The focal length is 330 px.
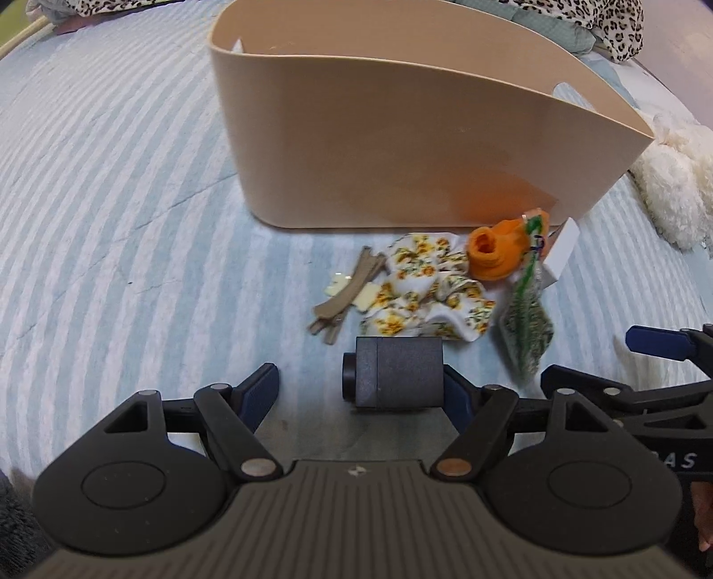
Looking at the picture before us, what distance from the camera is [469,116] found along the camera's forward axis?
120 millimetres

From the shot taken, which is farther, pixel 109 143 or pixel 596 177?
pixel 109 143

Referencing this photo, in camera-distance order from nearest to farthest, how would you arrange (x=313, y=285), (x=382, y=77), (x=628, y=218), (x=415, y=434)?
(x=382, y=77), (x=415, y=434), (x=313, y=285), (x=628, y=218)

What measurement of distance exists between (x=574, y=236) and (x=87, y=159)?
380 mm

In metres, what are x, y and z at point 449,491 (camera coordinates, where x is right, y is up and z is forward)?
(0.017, -0.038, 0.052)

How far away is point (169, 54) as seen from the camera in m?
0.284

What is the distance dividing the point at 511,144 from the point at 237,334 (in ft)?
0.537

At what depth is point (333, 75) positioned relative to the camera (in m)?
0.100

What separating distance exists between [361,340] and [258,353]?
5.4 cm

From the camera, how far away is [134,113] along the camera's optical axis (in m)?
0.223

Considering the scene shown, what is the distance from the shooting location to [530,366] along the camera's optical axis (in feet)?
0.511

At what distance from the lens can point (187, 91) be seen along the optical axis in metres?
0.245

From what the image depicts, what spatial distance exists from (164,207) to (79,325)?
0.093 m

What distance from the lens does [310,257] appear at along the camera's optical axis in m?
0.184

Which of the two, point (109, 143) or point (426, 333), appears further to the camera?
point (109, 143)

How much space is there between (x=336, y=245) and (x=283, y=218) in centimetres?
3.4

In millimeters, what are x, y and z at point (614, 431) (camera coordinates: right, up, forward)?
(67, -37, 61)

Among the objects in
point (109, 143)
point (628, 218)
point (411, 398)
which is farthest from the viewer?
point (628, 218)

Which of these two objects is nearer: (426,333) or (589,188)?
(426,333)

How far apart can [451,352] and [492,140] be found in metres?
0.110

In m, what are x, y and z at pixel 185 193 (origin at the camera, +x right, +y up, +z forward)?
(-0.114, 0.064, 0.192)

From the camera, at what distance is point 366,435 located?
0.146 meters

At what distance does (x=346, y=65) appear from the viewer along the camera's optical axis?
0.096 m
